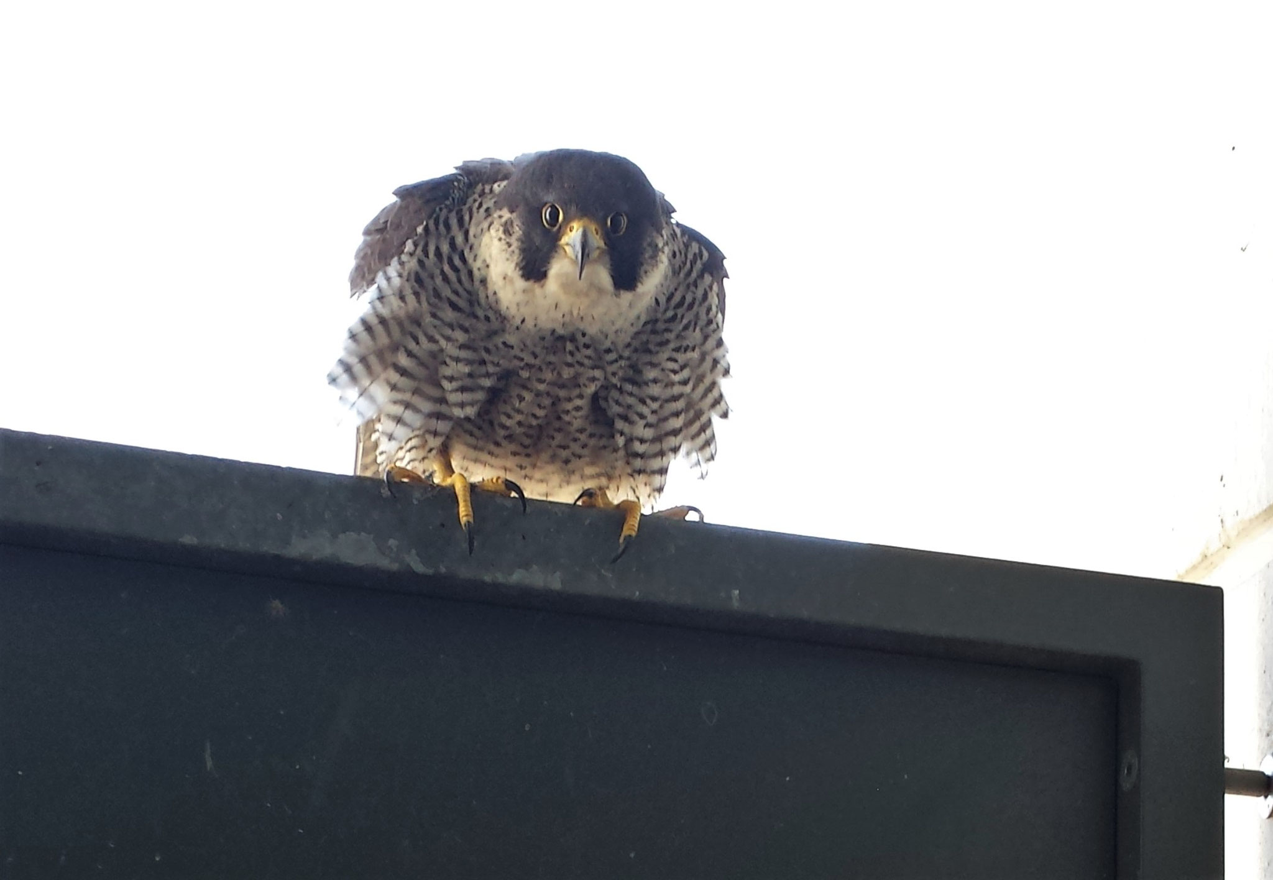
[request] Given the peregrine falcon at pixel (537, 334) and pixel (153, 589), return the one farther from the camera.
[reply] The peregrine falcon at pixel (537, 334).
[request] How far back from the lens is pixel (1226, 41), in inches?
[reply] 29 inches.
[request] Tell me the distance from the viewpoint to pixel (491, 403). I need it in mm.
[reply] 830 millimeters.
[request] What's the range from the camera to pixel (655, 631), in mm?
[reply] 586 millimeters.
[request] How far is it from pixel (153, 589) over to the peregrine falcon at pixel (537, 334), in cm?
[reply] 27 centimeters.
